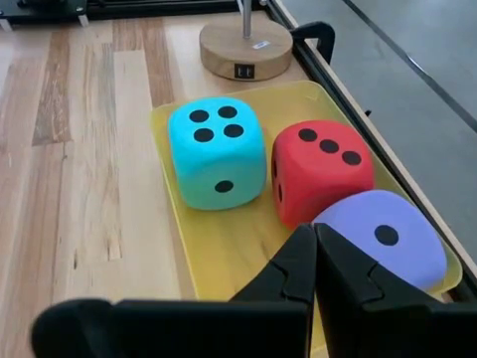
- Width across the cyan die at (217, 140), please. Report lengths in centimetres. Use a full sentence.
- The true width of the cyan die at (217, 140) is 7.7 centimetres.
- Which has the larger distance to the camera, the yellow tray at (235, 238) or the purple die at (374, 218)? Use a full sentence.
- Seen from the camera, of the yellow tray at (235, 238) and the purple die at (374, 218) the further one is the yellow tray.
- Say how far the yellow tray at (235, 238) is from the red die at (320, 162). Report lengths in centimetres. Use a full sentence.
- The real-world distance between the yellow tray at (235, 238) and the red die at (320, 162) is approximately 11.1 centimetres.
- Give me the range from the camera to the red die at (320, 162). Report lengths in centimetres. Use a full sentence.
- The camera is separated from the red die at (320, 162) by 26.7 centimetres.
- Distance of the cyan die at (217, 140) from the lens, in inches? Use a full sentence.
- The z-distance from the camera to the cyan die at (217, 140) is 10.7 inches.
